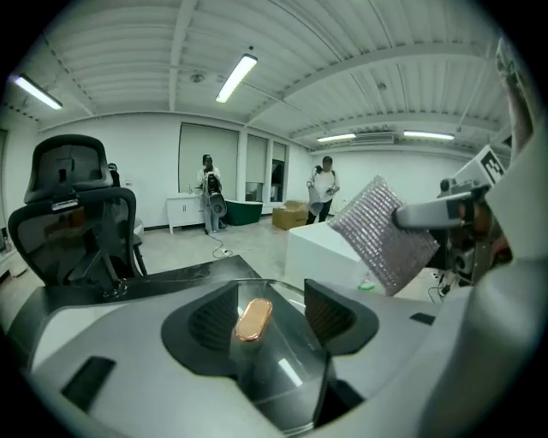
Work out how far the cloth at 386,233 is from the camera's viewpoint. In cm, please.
11.7 centimeters

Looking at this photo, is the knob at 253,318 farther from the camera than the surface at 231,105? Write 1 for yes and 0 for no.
0

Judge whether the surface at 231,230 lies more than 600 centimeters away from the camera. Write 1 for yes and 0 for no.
0

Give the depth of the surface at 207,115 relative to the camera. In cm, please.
243.6 centimeters

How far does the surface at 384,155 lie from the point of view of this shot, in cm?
306.7 centimeters

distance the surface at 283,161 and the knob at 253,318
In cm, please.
491.4 centimeters

